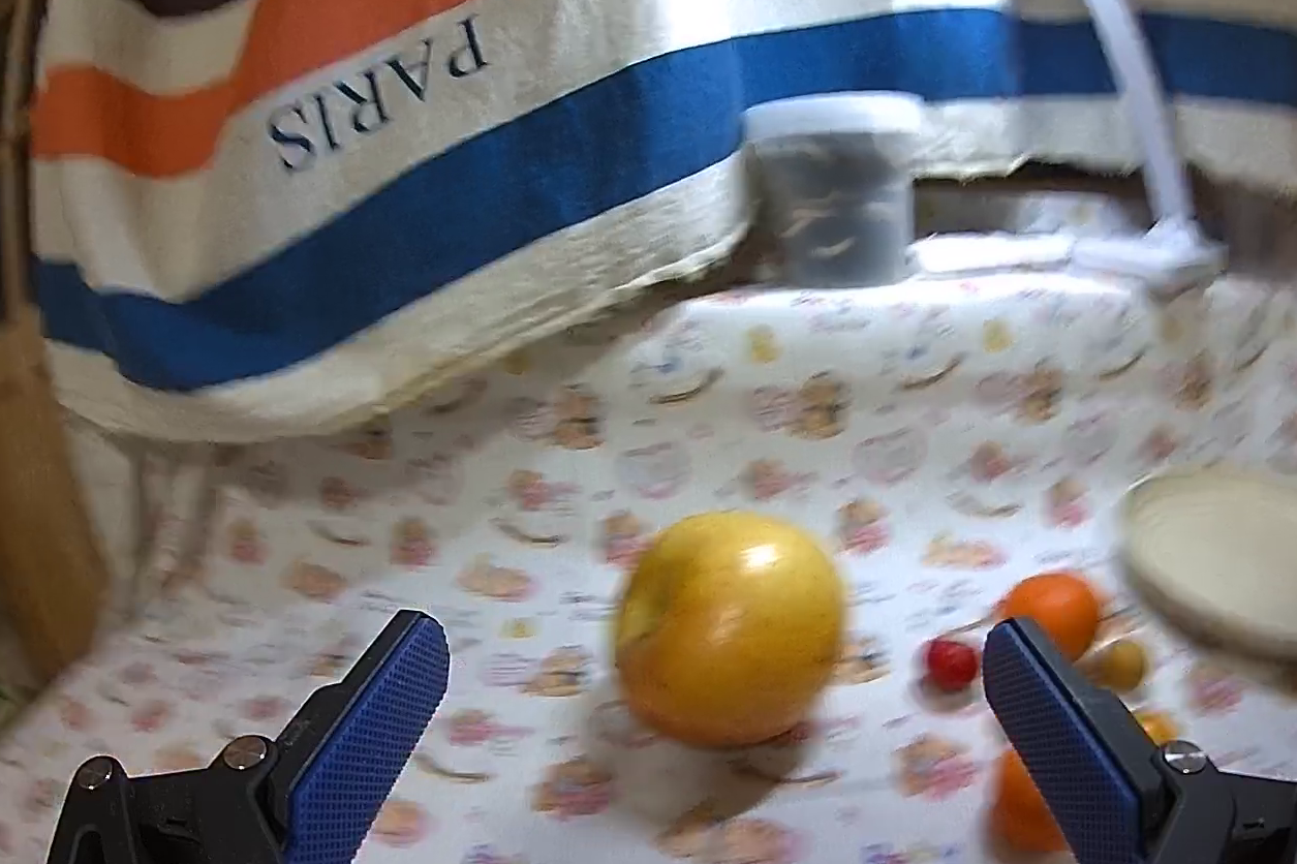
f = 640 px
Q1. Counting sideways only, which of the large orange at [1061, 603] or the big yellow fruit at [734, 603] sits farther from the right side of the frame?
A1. the big yellow fruit

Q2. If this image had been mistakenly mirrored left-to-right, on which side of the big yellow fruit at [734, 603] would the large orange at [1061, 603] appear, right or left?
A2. left

